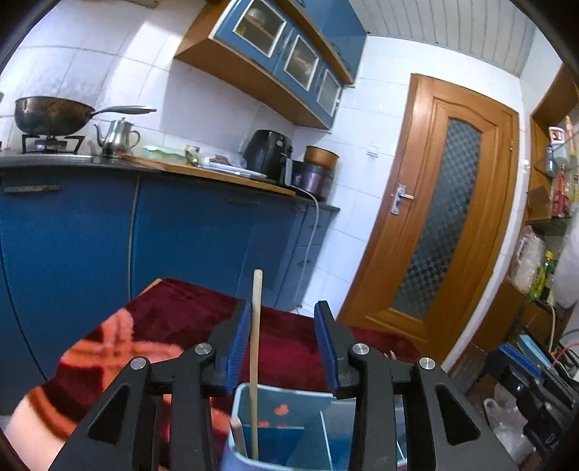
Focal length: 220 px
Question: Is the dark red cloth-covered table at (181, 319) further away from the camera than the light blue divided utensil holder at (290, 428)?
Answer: yes

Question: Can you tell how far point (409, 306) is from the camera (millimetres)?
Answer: 1210 millimetres or so.

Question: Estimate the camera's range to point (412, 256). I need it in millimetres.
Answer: Somewhere near 1172 millimetres.

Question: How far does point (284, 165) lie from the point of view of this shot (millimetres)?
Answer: Maybe 1072 millimetres.

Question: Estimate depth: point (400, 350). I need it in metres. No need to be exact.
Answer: Its depth is about 0.38 metres.

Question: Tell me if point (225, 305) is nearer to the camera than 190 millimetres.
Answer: no

